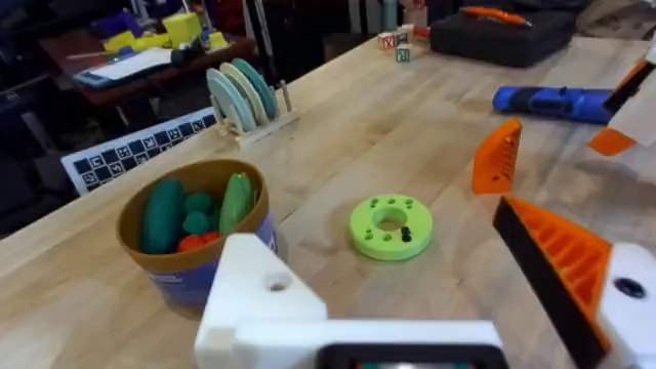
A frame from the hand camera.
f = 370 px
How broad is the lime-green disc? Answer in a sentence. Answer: The breadth of the lime-green disc is about 0.08 m.
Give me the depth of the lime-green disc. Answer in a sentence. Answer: The lime-green disc lies at roughly 0.41 m from the camera.
